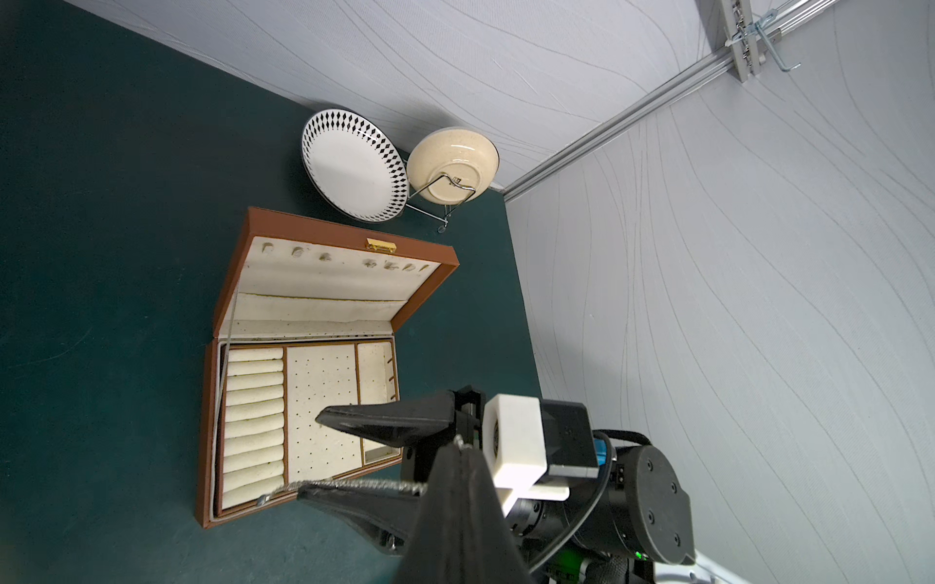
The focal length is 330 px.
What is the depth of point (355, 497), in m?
0.17
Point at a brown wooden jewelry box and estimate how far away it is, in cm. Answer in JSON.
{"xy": [326, 286], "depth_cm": 38.5}
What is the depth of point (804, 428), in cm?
52.1
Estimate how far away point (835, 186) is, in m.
0.52
